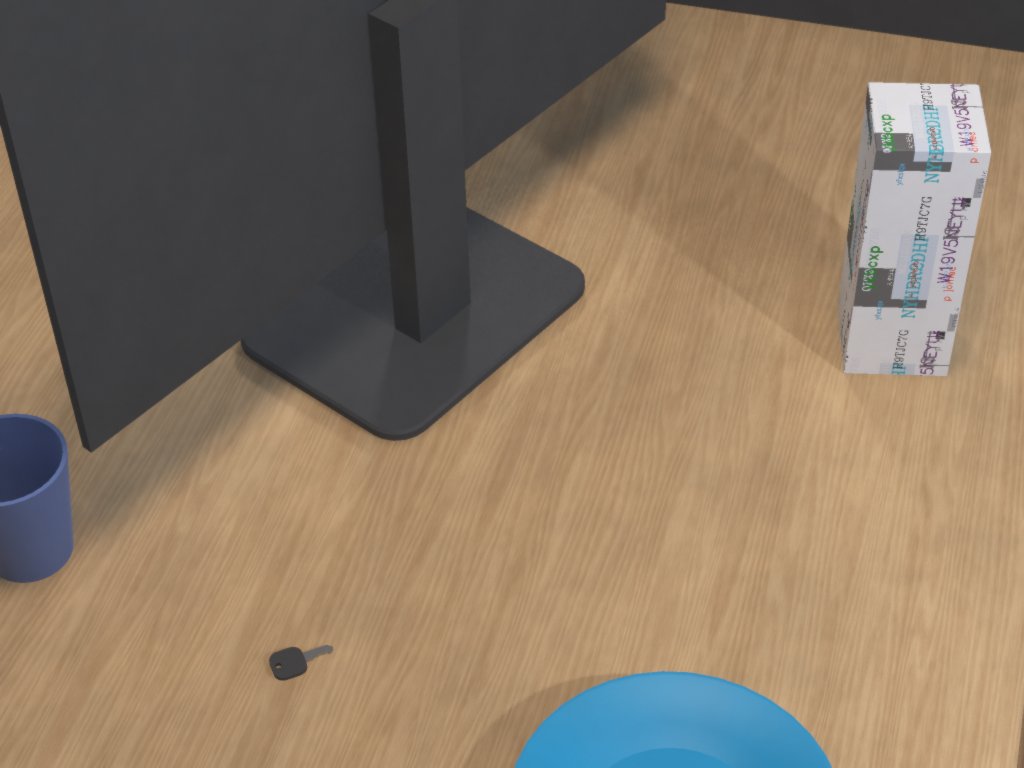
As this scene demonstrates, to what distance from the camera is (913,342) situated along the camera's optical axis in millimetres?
1344

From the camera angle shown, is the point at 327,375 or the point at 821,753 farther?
the point at 327,375

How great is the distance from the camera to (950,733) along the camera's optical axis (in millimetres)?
1154

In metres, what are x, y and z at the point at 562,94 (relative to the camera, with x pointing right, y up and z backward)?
(0.037, 0.215, -1.435)

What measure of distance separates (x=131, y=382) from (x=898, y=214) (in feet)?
1.654

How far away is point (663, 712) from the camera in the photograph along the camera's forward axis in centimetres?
115.3

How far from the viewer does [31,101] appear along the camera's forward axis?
101.7cm

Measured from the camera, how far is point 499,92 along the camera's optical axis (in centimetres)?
136.7

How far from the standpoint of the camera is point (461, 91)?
132.8cm

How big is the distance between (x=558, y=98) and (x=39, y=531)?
19.70 inches

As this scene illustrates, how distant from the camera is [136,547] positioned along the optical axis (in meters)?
1.268

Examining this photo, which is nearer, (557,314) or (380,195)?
(380,195)

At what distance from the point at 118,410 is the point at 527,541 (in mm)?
277

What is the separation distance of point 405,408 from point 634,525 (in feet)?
0.605

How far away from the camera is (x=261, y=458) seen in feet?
4.338

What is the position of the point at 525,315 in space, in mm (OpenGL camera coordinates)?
(10, 50, -1404)

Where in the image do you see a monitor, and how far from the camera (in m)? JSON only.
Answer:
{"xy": [283, 180], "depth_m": 1.217}

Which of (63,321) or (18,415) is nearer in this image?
(63,321)
